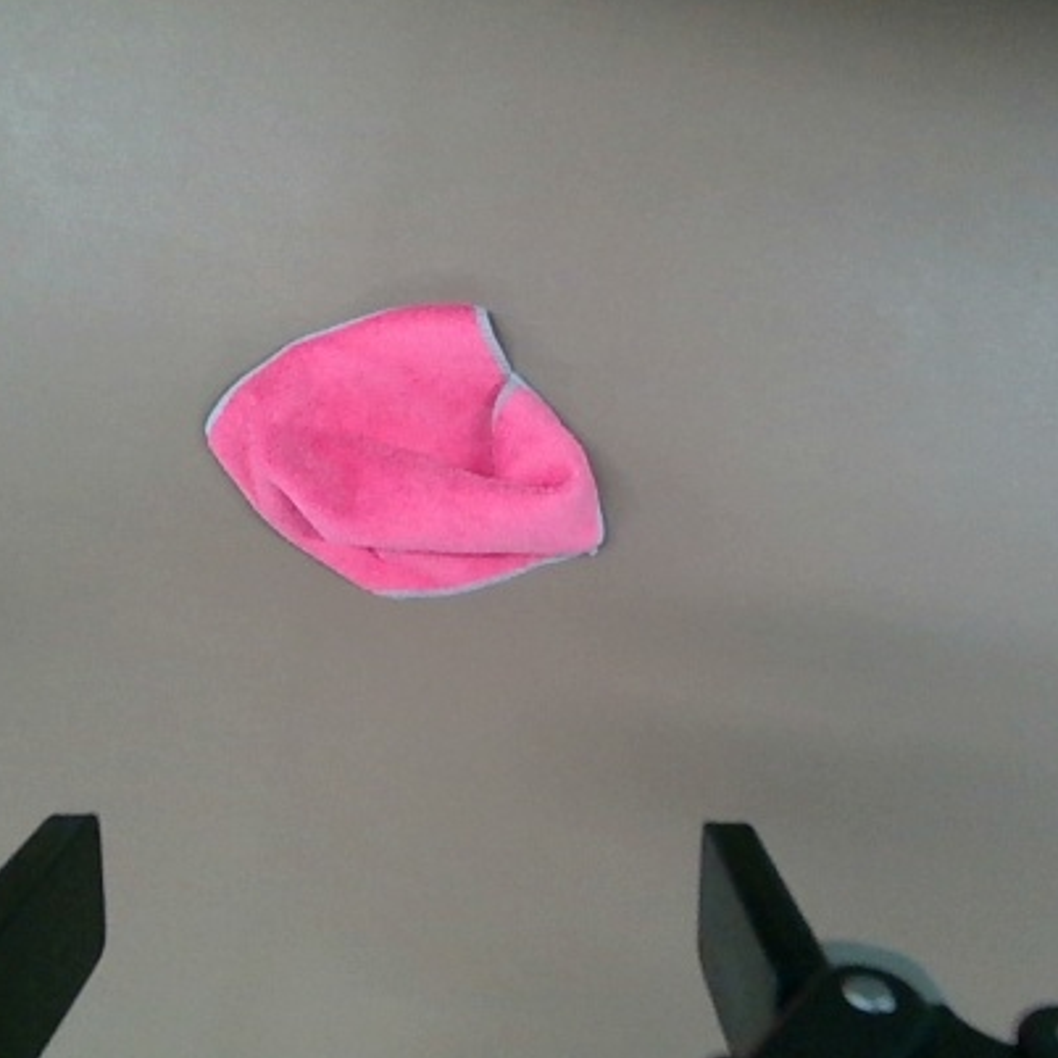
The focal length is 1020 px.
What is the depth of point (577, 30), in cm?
52.9
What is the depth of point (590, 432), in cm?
55.8
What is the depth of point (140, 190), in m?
0.54
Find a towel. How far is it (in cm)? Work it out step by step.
Location: (385, 440)
Endpoints: (256, 509), (550, 410)
Apparent size = √((550 - 256)² + (509 - 410)²) = 310 px
Physical size ≈ 17.0 cm
Distance from the camera = focal length · physical size / apparent size = 1020 · 17.0 / 310 = 55.9 cm
